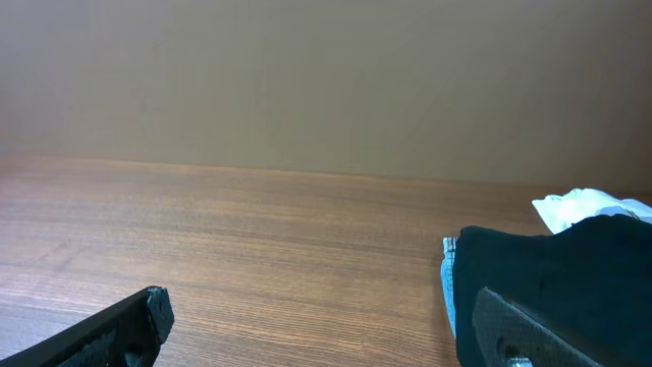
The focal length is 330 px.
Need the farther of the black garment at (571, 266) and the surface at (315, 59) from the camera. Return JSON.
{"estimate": "surface at (315, 59)"}

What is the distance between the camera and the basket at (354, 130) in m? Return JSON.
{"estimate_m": null}

